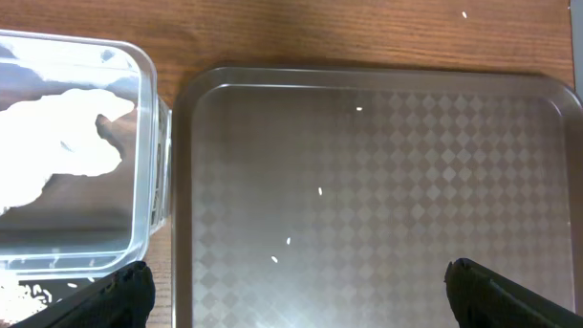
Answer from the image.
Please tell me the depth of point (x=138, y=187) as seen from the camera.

Roughly 17 centimeters

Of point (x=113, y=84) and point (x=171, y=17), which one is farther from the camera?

Point (x=171, y=17)

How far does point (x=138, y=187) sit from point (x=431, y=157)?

Roughly 26 centimeters

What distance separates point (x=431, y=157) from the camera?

Roughly 30 centimeters

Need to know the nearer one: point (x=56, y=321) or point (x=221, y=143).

Point (x=56, y=321)

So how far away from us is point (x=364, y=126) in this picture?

Roughly 30 centimeters

